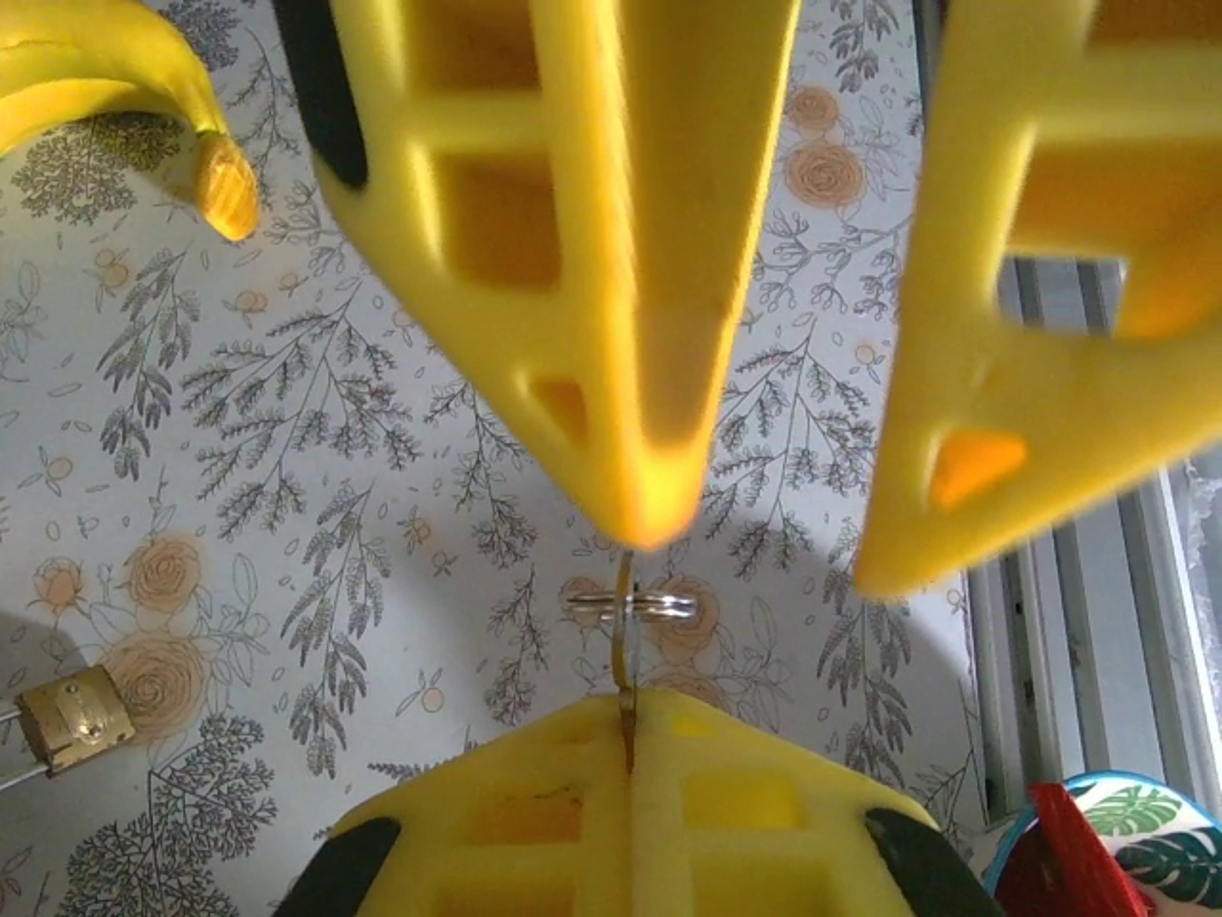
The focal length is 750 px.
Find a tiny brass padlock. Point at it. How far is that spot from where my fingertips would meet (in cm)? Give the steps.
Where the fingertips would meet: at (631, 732), depth: about 9.4 cm
Tiny brass padlock: at (77, 717), depth: about 24.8 cm
Ahead = object depth - fingertip depth = 24.8 - 9.4 = 15.4 cm
Right of the fingertips: about -18.4 cm
Down from the fingertips: about 5.2 cm
Distance = sqrt(ahead^2 + right^2 + down^2) = sqrt(15.4^2 + (-18.4)^2 + 5.2^2) = 24.6 cm
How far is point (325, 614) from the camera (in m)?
0.28
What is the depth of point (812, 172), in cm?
35.7
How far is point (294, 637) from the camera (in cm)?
27.8
